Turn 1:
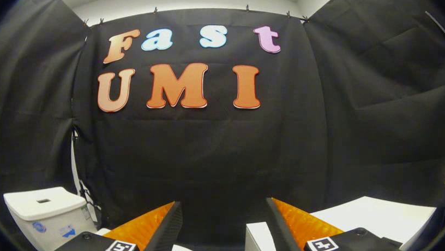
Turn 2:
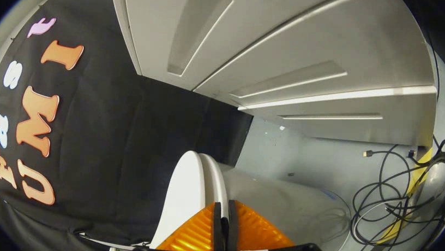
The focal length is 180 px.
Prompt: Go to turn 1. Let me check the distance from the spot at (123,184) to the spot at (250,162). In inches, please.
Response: 35.3 inches

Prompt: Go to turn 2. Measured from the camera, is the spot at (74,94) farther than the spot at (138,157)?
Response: Nope

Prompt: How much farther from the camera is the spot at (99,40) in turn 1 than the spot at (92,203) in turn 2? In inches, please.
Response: 9.5 inches

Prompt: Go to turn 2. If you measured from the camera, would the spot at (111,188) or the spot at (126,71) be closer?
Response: The spot at (126,71)

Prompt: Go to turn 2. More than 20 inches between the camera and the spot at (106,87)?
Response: Yep

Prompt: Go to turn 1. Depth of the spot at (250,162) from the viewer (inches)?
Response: 40.6 inches

